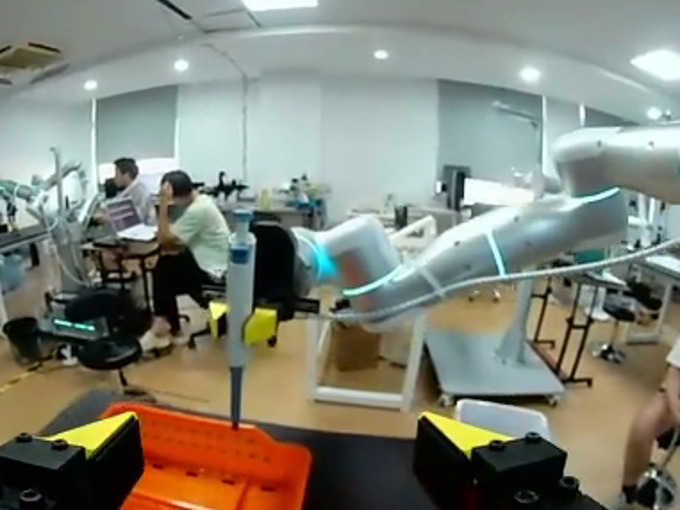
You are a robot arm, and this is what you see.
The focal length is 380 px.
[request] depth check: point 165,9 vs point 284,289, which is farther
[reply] Point 165,9.
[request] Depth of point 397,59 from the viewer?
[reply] About 4.07m.
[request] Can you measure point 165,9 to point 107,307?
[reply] About 2.53m.
